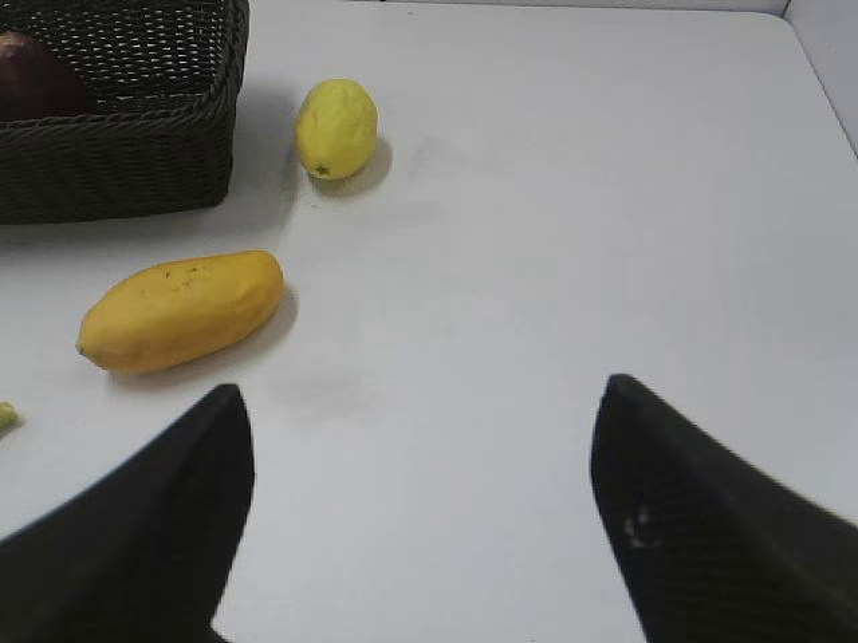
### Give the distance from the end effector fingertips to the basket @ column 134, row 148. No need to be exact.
Roughly 37 cm

